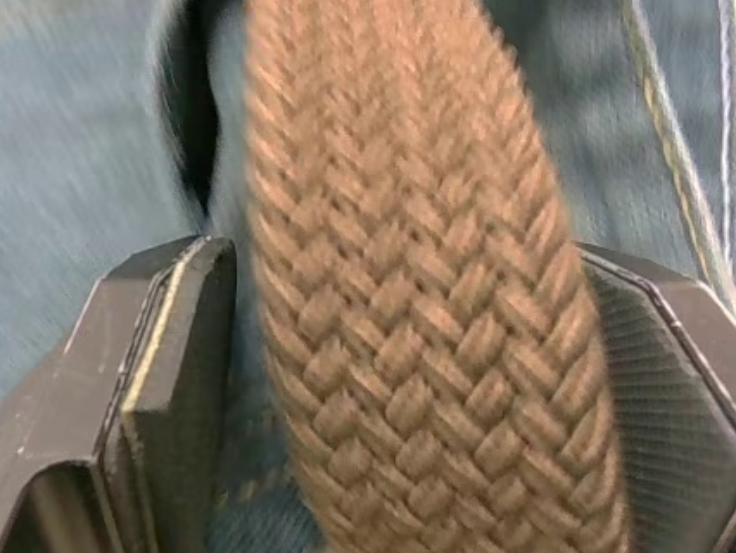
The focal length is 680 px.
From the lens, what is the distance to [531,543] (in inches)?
2.64

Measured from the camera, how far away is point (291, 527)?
0.084 meters

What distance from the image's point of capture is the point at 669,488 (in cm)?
6.9

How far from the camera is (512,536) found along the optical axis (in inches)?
2.63

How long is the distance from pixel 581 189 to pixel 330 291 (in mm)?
56

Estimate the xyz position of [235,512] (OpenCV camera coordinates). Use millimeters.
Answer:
(-16, 29, 83)

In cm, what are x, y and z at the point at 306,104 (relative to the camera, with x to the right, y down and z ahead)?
(-0.6, -1.8, 6.9)

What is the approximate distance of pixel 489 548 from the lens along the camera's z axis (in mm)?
67

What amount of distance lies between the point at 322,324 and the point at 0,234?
0.236 feet

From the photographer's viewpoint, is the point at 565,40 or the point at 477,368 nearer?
the point at 477,368

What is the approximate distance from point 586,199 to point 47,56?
101 mm

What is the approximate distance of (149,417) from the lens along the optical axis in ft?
0.196

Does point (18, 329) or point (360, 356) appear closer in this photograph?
point (360, 356)

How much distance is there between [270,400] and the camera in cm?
8.1

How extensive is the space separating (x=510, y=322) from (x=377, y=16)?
0.125ft

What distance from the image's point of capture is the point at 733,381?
65 millimetres

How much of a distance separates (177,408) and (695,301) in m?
0.054

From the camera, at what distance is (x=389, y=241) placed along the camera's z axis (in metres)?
0.065

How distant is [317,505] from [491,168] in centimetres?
3.7

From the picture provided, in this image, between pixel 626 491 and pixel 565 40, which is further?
pixel 565 40

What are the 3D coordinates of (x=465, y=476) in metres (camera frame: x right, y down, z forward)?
(0.009, 0.019, 0.065)
